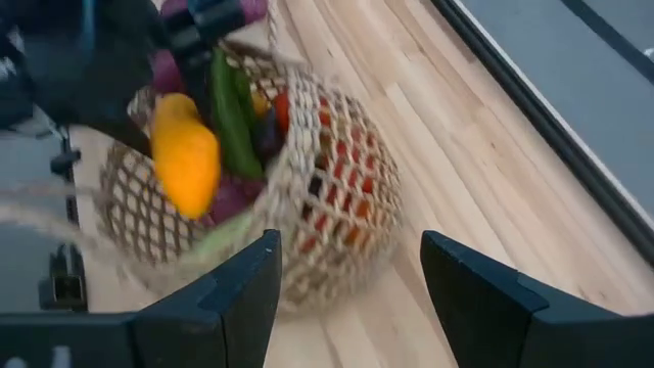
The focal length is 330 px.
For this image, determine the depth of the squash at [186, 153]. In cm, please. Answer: around 27.6 cm
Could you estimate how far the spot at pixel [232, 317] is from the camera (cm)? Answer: around 6.2 cm
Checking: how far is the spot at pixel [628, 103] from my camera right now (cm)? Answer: around 123.5 cm
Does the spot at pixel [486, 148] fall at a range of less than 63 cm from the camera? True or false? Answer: true
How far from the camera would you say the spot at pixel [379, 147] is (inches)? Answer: around 14.2 in
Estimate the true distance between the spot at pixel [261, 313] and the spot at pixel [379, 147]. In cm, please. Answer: around 30.0 cm
